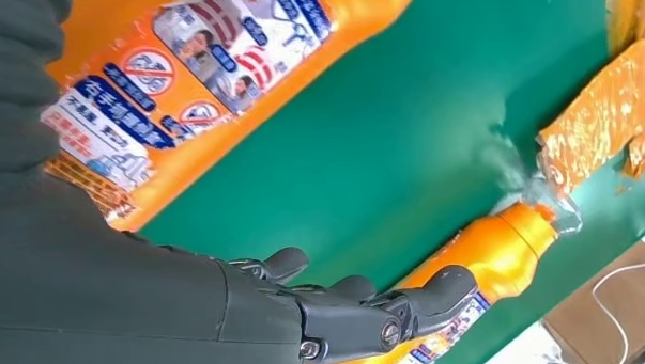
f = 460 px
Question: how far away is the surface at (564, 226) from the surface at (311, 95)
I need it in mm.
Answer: 268

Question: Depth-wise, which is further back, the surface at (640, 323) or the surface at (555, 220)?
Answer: surface at (640, 323)

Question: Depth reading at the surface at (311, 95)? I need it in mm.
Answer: 264

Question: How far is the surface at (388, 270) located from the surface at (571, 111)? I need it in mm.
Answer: 203

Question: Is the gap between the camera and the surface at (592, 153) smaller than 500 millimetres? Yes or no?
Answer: yes

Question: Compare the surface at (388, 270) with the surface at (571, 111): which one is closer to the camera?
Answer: surface at (571, 111)

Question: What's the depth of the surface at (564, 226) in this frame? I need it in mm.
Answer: 389

